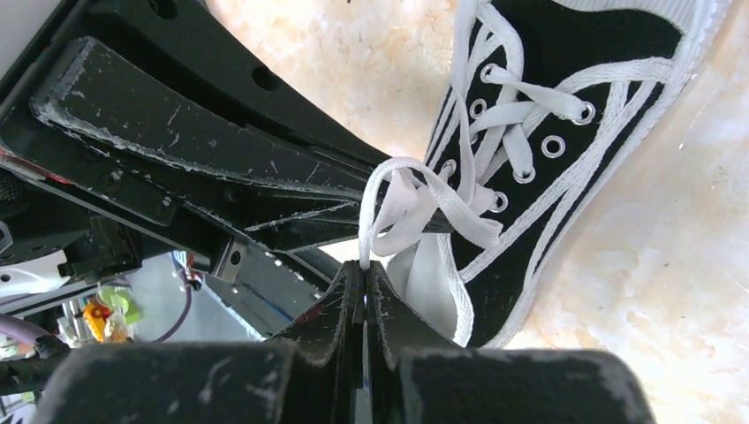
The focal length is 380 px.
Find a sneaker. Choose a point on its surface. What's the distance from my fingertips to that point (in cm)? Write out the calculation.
Where the fingertips would meet: pixel (364, 267), depth: about 14.9 cm
Sneaker: pixel (573, 68), depth: about 14.3 cm
Ahead = object depth - fingertip depth = 14.3 - 14.9 = -0.6 cm
Right of the fingertips: about 7.9 cm
Down from the fingertips: about -7.5 cm
Total distance = sqrt(ahead^2 + right^2 + down^2) = sqrt((-0.6)^2 + 7.9^2 + (-7.5)^2) = 10.9 cm
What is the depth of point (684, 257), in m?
0.175
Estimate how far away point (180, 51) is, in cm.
10.5
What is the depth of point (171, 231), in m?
0.143
